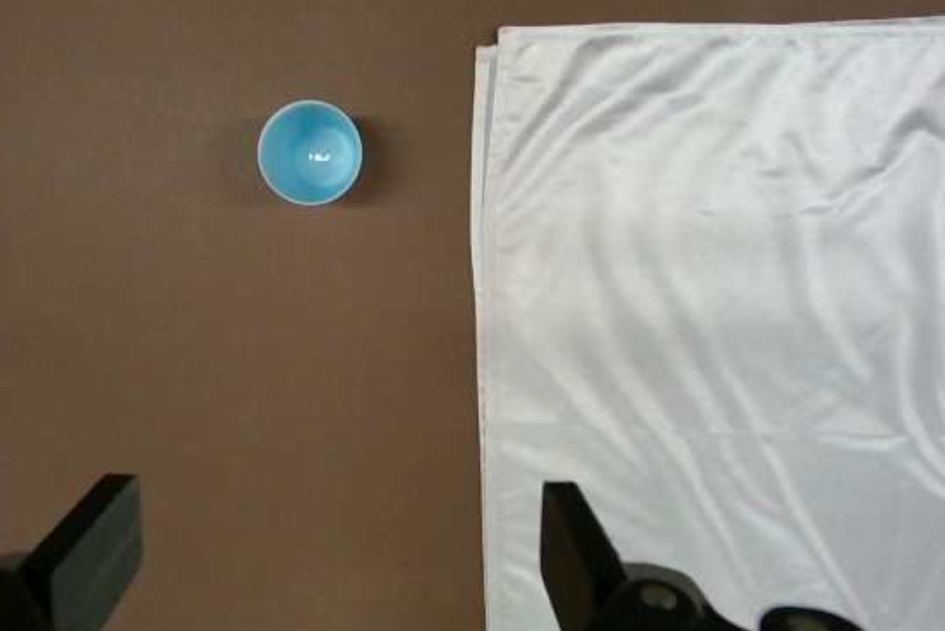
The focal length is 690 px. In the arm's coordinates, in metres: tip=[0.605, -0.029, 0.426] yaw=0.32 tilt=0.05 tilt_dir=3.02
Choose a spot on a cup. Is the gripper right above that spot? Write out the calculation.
Cup: at (311, 152)
Going straight down, the gripper lands at: (396, 291)
Offset right in the picture ≈ -0.069 m
Offset up in the picture ≈ 0.120 m
Picture right, in the arm's axes = (cos(yaw), sin(yaw)) = (cos(0.32), sin(0.32)) = (0.949, 0.315)
Picture up, in the arm's axes = (-sin(yaw), cos(yaw)) = (-0.315, 0.949)
Move = offset right × picture right + offset up × picture up = -0.069 × (0.949, 0.315) + 0.120 × (-0.315, 0.949) = (-0.103, 0.092) m
Goal = tip + move = (0.605, -0.029) + (-0.103, 0.092) = (0.502, 0.063) m
Distance to move = √((-0.103)² + 0.092²) = 0.138 m
Lined up (within 0.02 m)? 0.138 ≥ 0.02, so no
